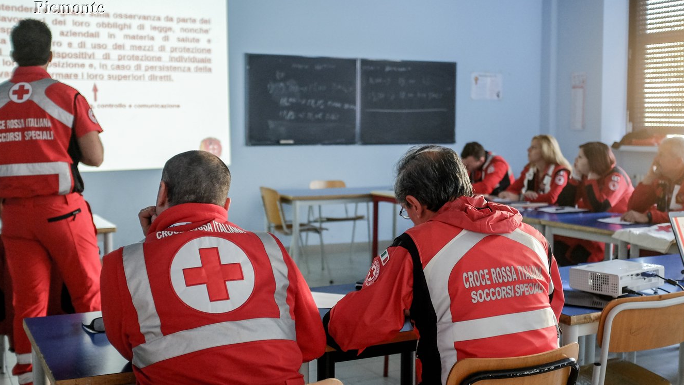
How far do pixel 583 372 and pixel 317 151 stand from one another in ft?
14.7

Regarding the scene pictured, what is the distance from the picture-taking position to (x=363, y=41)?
6.53 metres

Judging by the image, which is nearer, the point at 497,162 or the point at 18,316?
the point at 18,316

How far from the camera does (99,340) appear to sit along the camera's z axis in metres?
1.66

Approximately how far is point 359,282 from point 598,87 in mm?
5656

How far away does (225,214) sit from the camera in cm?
147

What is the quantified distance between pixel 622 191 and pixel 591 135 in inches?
112

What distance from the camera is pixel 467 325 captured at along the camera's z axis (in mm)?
1454

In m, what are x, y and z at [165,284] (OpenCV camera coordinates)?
(-0.35, 0.18, 1.31)

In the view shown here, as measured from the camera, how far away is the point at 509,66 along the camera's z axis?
7.39 metres

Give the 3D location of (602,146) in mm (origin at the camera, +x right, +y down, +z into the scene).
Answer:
(1766, -312, 4489)

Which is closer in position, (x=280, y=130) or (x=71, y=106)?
(x=71, y=106)

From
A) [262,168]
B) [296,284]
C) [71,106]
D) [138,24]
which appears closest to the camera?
[296,284]

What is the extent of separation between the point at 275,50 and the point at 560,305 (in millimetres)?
4822

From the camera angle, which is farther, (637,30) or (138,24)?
(637,30)

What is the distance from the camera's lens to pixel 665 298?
189 cm

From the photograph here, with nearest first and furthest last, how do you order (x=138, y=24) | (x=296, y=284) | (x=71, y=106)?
(x=296, y=284) → (x=71, y=106) → (x=138, y=24)

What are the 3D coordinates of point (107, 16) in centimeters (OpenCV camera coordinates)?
(-180, -135, 507)

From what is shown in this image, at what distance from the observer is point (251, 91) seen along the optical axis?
6.04m

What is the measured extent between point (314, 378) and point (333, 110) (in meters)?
4.91

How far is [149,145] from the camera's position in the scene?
543 centimetres

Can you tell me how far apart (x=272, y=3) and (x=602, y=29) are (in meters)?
3.44

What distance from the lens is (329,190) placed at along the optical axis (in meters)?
5.71
